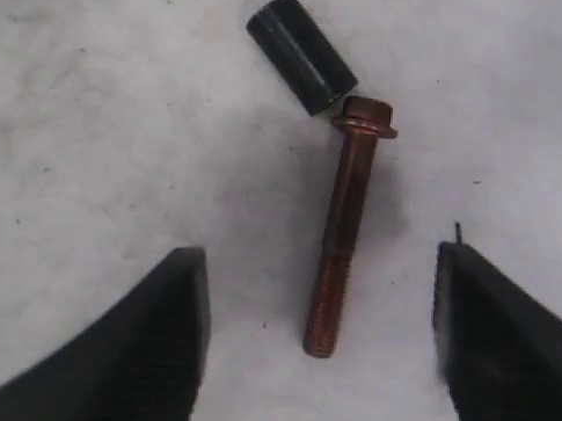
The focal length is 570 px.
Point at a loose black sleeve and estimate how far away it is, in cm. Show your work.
Location: (303, 53)
Edge pixels: (265, 4), (336, 101)
Size in pixels = √((336 − 265)² + (101 − 4)²) = 120 px
True size ≈ 3.4 cm
Distance from the camera = focal length × true size ÷ size in pixels = 570 × 3.4 ÷ 120 = 16.1 cm
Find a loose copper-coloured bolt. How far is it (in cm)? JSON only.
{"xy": [344, 225], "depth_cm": 16.3}
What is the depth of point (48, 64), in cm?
16.1
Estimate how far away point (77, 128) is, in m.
0.160
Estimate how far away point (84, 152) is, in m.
0.160
